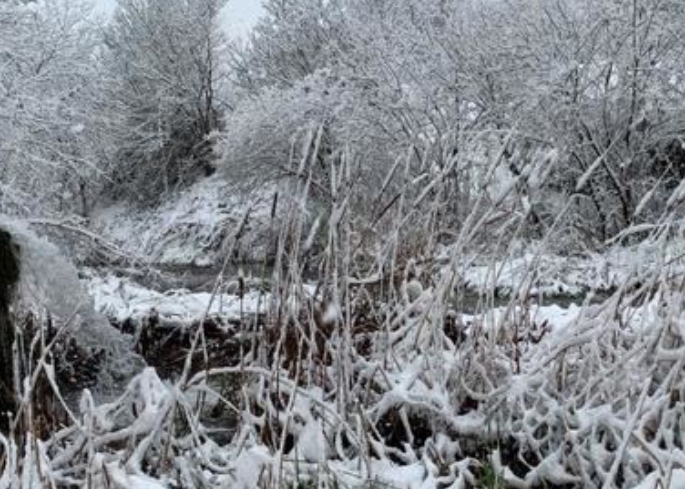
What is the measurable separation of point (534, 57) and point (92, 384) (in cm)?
1110

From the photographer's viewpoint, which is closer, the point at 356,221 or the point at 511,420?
the point at 511,420

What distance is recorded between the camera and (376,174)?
53.0ft

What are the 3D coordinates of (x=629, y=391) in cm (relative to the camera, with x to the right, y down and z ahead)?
(88, 45, 261)

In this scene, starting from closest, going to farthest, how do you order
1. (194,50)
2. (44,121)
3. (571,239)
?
(44,121), (571,239), (194,50)

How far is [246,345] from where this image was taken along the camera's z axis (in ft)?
14.4

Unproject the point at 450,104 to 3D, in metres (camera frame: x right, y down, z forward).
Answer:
(2.05, -2.61, 16.36)

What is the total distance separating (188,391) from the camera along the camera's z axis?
2611 mm

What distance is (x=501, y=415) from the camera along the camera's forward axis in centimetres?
295

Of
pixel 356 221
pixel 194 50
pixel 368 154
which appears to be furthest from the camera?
pixel 194 50

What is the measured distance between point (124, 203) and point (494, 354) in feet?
72.4

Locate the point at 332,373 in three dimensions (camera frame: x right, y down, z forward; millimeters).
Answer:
(-32, 450, 3075)

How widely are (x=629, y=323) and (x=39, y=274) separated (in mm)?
3055

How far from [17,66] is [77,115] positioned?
2.34 meters

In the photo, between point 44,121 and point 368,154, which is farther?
point 368,154

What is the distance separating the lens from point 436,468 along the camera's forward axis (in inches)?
105

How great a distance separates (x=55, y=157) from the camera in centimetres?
1311

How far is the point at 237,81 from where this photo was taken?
956 inches

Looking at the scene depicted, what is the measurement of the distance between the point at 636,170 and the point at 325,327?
11.6 meters

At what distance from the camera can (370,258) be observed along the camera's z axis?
417 cm

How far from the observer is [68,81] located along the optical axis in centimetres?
1282

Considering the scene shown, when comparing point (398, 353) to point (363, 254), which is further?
point (363, 254)

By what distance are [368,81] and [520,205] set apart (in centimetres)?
1432
